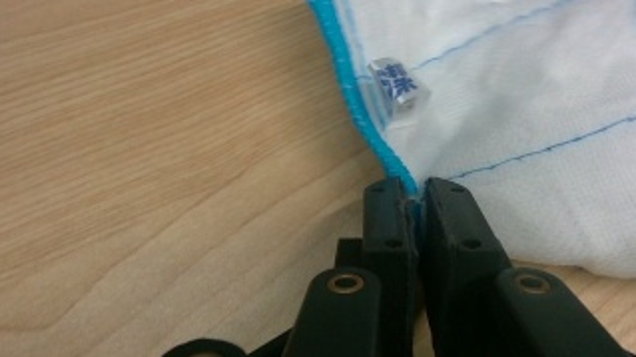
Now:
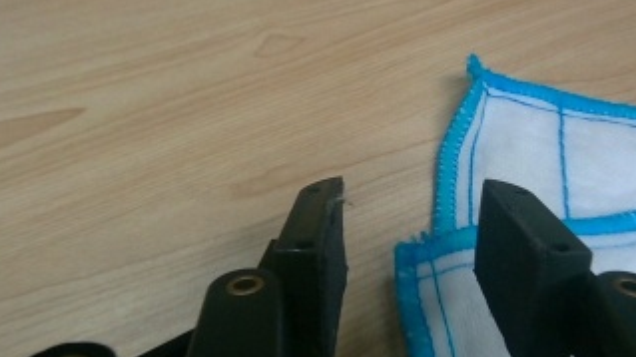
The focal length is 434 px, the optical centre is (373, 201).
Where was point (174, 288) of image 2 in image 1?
[126, 35]
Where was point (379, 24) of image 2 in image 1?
out of view
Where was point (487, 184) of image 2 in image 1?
on the gripper
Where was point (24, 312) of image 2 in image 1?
[3, 55]
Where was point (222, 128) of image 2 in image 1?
out of view
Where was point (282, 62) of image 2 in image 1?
out of view
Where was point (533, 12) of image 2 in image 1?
out of view
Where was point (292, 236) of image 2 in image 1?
on the gripper
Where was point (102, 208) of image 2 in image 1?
out of view
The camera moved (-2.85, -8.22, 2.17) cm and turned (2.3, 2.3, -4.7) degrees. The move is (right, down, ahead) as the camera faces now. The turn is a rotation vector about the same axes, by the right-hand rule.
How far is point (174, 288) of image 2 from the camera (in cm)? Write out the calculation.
In image 1: (126, 35)
Lens distortion: small
Corrected for the turn = (126, 35) rotated by (-2.3, -2.3, 4.7) degrees = (120, 31)
Disparity in y = 31 - 288 = -257 px
Pixels from centre = 31 - 201 = -170 px
Depth = (focal length * move down - pixels from centre * move ahead) / disparity = (434 * (-8.22) - (-170) * 2.17) / (-257) = (-3567.48 - (-368.9)) / (-257) = -3198.58 / (-257) = 12.4 cm
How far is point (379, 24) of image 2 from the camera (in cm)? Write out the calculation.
In image 1: out of view, so can't triangulate
Estimated depth ~ 18.5 cm
